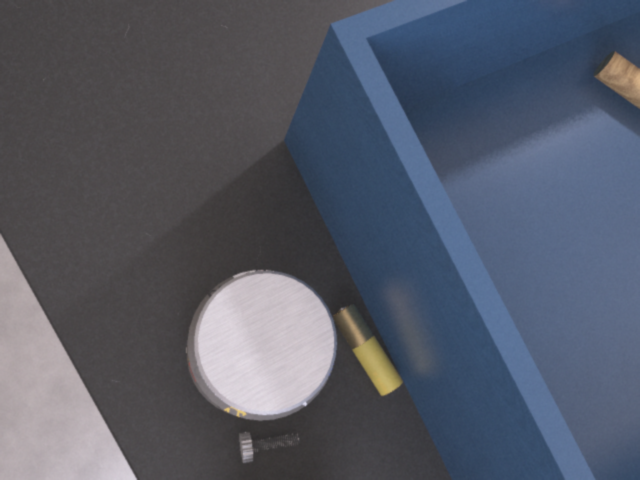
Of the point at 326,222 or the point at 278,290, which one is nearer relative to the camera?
the point at 278,290

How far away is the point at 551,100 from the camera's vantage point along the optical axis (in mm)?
571

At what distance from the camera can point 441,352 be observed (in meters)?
0.41

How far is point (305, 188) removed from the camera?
517mm

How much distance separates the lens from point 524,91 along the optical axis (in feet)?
1.86

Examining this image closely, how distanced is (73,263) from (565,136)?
1.288 ft

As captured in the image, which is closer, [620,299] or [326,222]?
[326,222]

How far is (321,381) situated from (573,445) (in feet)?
0.45

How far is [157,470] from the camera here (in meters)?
0.46

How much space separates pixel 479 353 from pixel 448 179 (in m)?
0.21

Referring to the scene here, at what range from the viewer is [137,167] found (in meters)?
0.50

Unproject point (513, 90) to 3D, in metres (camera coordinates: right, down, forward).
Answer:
(0.158, -0.122, 0.566)

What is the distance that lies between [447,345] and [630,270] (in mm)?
236

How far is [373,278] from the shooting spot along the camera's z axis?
46.5 centimetres

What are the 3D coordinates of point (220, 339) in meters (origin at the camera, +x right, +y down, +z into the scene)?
(-0.055, 0.055, 0.388)

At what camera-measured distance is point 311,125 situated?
452 millimetres

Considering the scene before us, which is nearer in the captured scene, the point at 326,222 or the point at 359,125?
the point at 359,125
